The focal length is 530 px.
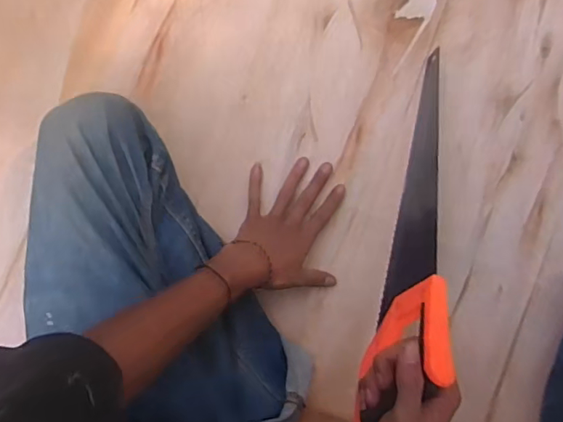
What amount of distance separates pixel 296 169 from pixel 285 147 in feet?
0.098

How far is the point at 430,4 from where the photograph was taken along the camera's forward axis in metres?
0.697

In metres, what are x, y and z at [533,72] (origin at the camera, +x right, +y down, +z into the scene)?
(0.338, -0.187, 0.730)

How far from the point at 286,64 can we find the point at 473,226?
316mm

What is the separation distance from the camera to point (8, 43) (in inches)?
23.22

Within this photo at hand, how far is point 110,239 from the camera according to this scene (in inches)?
19.78

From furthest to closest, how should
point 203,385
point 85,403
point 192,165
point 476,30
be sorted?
point 476,30, point 192,165, point 203,385, point 85,403

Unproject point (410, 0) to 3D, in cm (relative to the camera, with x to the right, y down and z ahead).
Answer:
(16.5, -27.1, 69.3)

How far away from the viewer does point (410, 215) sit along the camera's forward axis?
0.582 metres

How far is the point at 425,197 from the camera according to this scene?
578mm

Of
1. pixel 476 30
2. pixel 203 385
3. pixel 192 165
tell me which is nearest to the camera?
pixel 203 385

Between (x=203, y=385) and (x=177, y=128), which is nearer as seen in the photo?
(x=203, y=385)

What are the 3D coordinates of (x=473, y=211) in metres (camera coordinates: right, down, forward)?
(0.247, 0.001, 0.699)

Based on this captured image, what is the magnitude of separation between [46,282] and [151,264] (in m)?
0.097

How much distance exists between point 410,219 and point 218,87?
0.274 m

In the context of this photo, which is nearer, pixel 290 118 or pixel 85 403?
pixel 85 403

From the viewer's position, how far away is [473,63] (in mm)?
700

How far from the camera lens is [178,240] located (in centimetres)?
54.2

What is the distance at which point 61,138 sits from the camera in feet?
1.647

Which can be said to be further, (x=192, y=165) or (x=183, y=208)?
(x=192, y=165)

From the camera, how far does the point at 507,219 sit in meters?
0.704

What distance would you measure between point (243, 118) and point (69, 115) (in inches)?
8.38

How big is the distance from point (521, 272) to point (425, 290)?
0.936 ft
